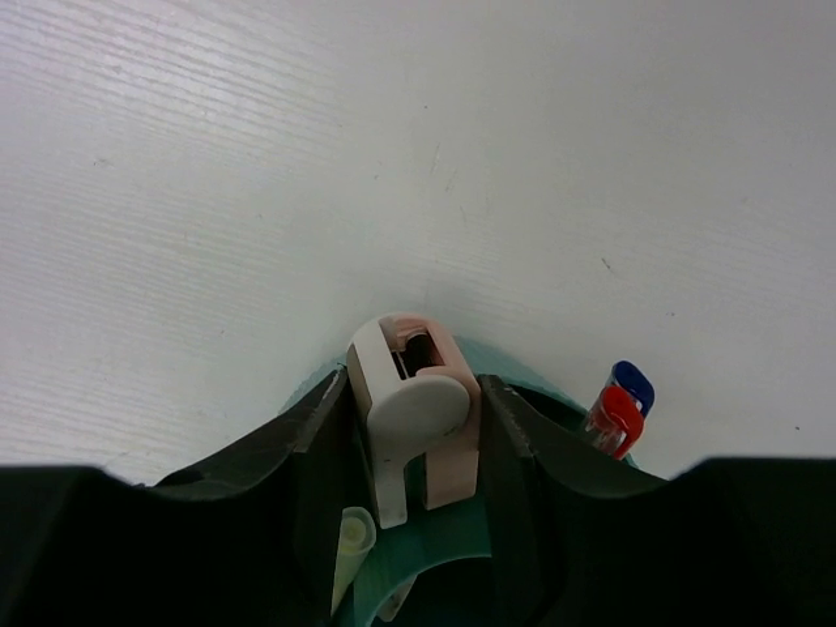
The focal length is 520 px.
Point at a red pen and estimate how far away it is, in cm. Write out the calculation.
Pixel: (614, 423)
Edges: (592, 406), (637, 437)
Span in pixels = √((637 − 592)² + (437 − 406)²) = 55 px
Actual span ≈ 1.3 cm
Depth = focal length × actual span ÷ span in pixels = 520 × 1.3 ÷ 55 = 12.3 cm
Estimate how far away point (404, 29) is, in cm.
22.3
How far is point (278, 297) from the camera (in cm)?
23.6
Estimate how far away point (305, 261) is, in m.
0.23
